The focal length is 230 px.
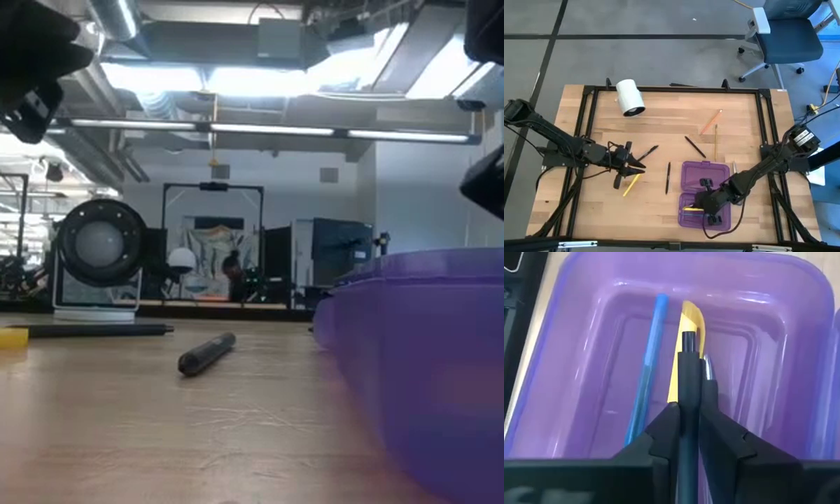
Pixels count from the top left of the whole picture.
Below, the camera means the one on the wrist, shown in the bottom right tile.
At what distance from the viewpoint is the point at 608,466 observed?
34mm

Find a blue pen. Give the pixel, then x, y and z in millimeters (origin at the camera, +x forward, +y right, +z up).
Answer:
(649, 365), at (140, -14, 8)

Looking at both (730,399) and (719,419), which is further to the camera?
(730,399)

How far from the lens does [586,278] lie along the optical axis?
148 mm

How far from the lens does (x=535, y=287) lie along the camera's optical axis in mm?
164

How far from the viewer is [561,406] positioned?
142 millimetres

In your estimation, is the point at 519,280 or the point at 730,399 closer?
the point at 730,399

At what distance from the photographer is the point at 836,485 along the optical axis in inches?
1.36

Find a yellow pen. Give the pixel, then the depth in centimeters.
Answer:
(691,325), 12.3 centimeters

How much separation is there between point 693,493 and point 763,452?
0.05 meters

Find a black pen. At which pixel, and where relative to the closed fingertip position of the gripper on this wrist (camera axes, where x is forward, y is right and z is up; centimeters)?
(687,378), offset (-0.4, -0.2, 1.8)

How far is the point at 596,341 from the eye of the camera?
146 millimetres

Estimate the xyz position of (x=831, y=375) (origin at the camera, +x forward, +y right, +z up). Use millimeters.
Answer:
(127, 89, 1)

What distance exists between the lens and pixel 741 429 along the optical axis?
3.00 inches

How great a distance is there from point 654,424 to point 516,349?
0.14 m

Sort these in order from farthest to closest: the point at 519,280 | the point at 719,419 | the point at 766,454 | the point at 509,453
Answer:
the point at 519,280, the point at 509,453, the point at 719,419, the point at 766,454

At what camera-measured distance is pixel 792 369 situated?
0.13 m

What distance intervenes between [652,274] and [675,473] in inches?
4.72

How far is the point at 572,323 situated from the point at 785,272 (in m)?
0.14

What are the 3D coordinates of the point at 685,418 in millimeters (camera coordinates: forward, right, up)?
(101, 6, -18)
